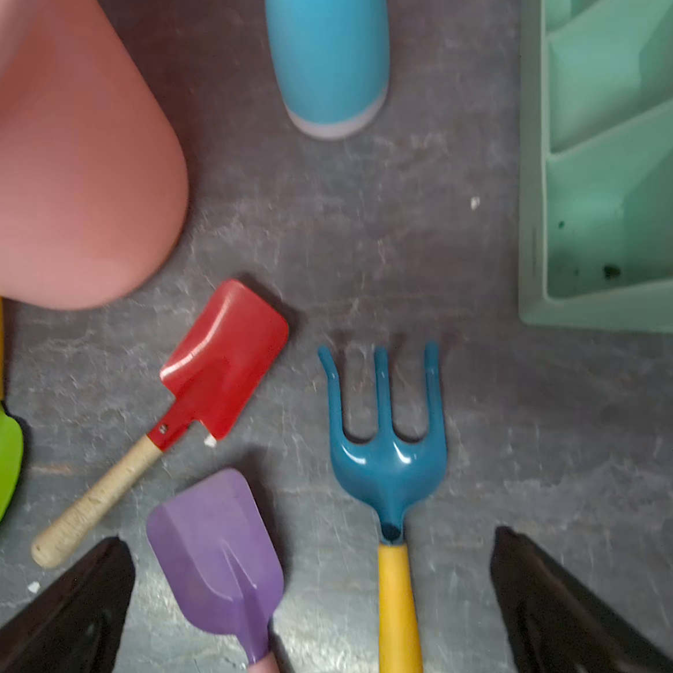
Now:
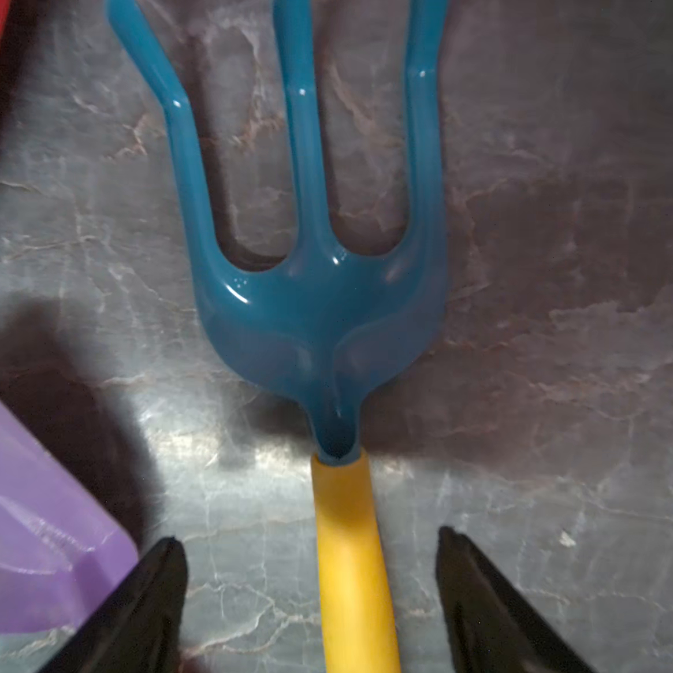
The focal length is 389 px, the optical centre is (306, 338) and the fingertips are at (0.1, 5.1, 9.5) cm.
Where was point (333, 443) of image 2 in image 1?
[389, 534]
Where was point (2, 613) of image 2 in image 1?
[203, 618]
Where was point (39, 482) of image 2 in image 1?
[244, 536]
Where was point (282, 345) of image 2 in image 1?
[367, 481]
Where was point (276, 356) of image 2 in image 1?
[364, 485]
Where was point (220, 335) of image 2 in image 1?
[340, 472]
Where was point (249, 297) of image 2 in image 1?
[354, 455]
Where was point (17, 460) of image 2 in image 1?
[239, 521]
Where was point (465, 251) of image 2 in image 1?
[457, 446]
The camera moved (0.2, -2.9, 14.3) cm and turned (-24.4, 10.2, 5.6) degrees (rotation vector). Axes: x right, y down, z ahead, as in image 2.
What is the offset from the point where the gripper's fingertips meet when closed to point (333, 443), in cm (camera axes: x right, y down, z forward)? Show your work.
In image 1: (389, 534)
Lens distortion: small, but non-square pixels can throw off triangulation
Depth ≈ 11.1 cm
Right of the camera ≈ 0.7 cm
Down from the camera ≈ 2.8 cm
From the fingertips = (right, down, depth) - fingertips = (0.7, 2.8, 11.1) - (0.1, 5.1, 9.5) = (0.6, -2.3, 1.6) cm
Would the fingertips close on that exact spot? no
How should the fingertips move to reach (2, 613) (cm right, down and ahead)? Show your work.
In image 1: (203, 618)
Lens distortion: small
Without the rotation = (203, 618) rotated by (24.4, -10.2, -5.6) degrees = (168, 434)
Disparity in y = 434 - 613 = -179 px
Pixels from centre = 434 - 338 = 96 px
Depth = (focal length · move down - pixels from centre · move ahead) / disparity = (389 · (-2.9) - 96 · 14.3) / (-179) = (-1128.1 - 1372.8) / (-179) = -2500.9 / (-179) = 14.0 cm
Right of the camera ≈ -11.0 cm
Down from the camera ≈ 9.3 cm
From the fingertips = (right, down, depth) - fingertips = (-11.0, 9.3, 14.0) - (0.1, 5.1, 9.5) = (-11.1, 4.2, 4.5) cm
Would the fingertips close on that exact spot? no
